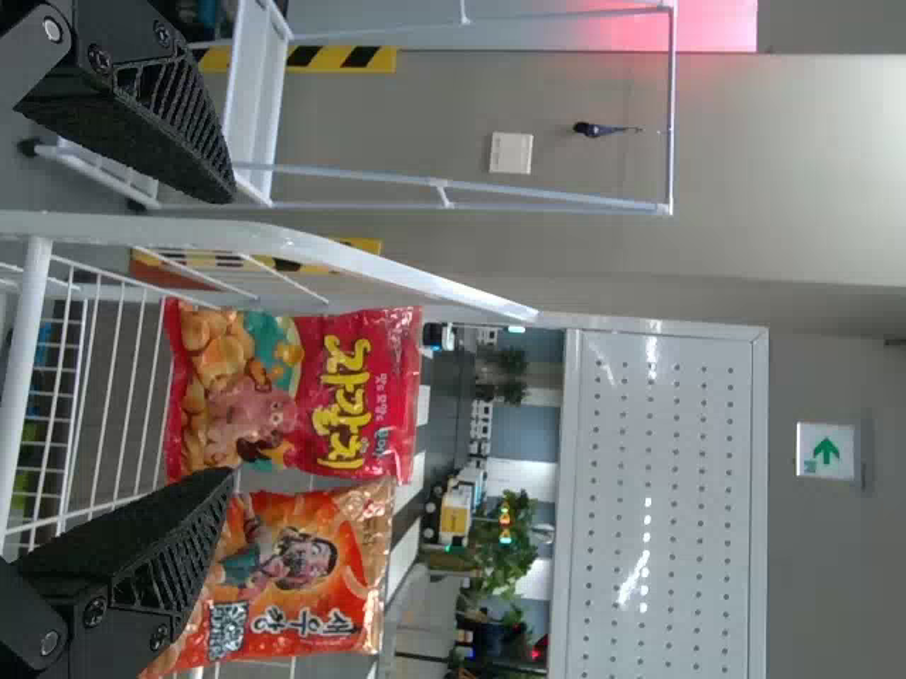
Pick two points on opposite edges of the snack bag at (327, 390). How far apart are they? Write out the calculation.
True span ≈ 21.9 cm
Endpoints: (172, 389), (417, 392)
Apparent span = √((417 - 172)² + (392 - 389)²) = 245 px
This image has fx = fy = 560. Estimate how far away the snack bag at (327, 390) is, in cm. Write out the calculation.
Depth = focal length × true span / apparent span = 560 × 21.9 / 245 = 50.1 cm
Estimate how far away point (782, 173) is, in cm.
154.1
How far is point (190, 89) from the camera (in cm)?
12.7
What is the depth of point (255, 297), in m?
0.572
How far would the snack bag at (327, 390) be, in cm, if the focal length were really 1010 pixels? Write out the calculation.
Depth = focal length × true span / apparent span = 1010 × 21.9 / 245 = 90.3 cm
